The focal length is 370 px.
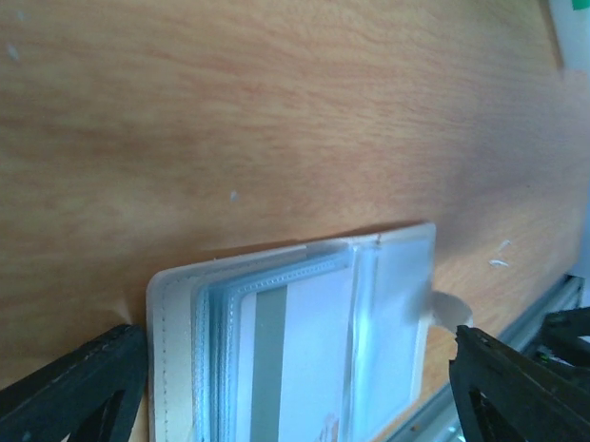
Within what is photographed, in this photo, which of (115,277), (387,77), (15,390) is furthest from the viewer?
(387,77)

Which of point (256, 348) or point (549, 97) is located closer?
point (256, 348)

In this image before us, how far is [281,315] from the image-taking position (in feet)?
0.41

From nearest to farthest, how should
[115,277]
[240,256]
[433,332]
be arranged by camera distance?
[115,277], [240,256], [433,332]

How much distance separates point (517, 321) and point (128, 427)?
0.39 metres

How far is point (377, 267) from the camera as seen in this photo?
0.17 m

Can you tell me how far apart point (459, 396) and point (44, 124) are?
0.11 metres

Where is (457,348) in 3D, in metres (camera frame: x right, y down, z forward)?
(0.039, 0.031, 0.090)

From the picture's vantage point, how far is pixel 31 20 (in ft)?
0.24

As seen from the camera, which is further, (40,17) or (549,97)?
(549,97)

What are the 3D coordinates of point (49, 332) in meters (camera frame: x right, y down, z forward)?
(-0.055, 0.025, 0.084)

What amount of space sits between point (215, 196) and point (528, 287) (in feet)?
1.27

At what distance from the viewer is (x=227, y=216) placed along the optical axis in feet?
0.37

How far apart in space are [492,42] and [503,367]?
0.23 m

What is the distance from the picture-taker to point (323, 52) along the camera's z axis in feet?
0.42

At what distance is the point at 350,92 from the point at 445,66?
0.08 m

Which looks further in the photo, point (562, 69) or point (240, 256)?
point (562, 69)

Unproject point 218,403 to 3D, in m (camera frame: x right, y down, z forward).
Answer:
(-0.023, 0.055, 0.112)

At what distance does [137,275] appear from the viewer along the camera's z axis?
96 millimetres

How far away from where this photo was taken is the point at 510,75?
0.840ft

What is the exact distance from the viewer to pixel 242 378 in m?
0.12

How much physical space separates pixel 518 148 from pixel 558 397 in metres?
0.28

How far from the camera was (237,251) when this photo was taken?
4.60 inches
